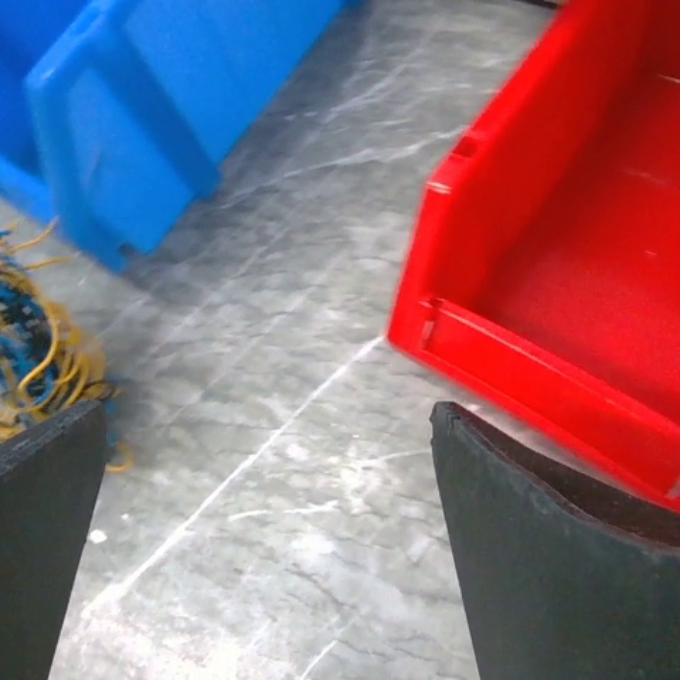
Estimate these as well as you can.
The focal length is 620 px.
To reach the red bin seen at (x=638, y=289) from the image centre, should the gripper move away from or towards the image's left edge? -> away from
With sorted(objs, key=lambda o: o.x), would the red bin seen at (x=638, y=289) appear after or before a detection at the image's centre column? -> after
